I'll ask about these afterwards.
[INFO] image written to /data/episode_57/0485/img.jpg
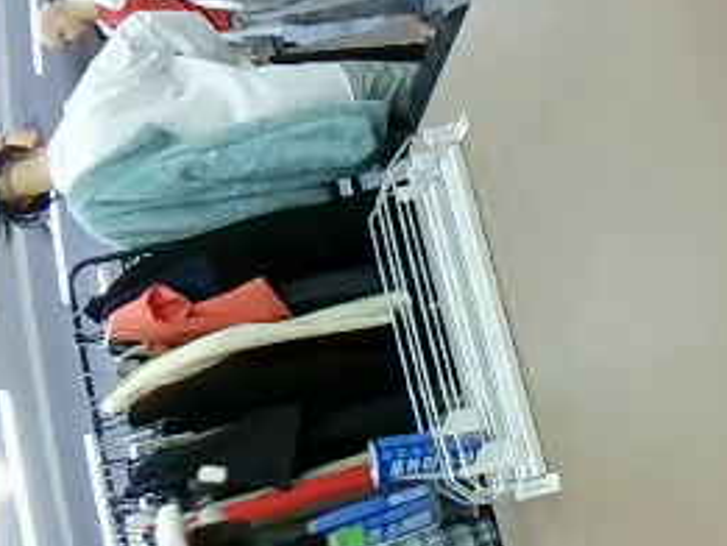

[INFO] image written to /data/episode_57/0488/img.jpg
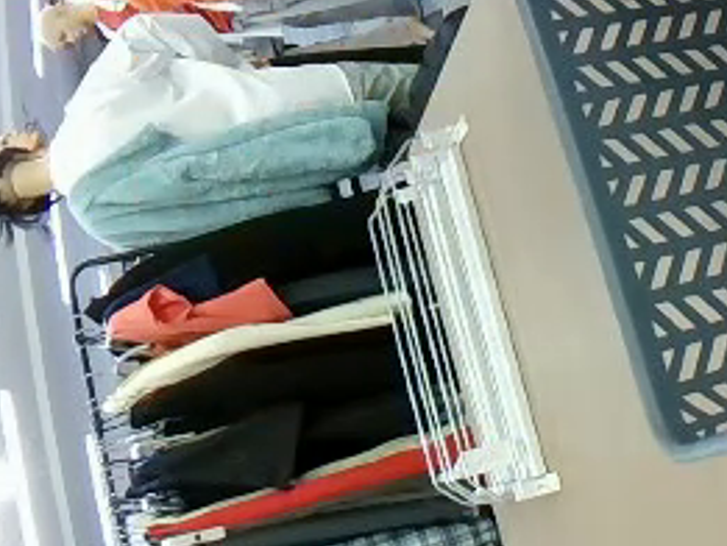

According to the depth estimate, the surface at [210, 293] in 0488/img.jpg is 2.17 metres from the camera.
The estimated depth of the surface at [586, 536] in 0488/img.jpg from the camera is 0.97 metres.
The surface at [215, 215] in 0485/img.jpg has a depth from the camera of 2.09 metres.
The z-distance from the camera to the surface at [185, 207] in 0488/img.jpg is 2.04 metres.
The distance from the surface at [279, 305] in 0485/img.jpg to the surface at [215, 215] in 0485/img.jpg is 0.23 metres.
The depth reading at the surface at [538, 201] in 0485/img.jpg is 0.94 metres.
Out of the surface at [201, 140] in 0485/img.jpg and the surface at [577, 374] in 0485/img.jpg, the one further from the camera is the surface at [201, 140] in 0485/img.jpg.
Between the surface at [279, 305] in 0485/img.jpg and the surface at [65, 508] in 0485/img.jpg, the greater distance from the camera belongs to the surface at [65, 508] in 0485/img.jpg.
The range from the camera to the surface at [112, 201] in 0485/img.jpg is 1.94 metres.
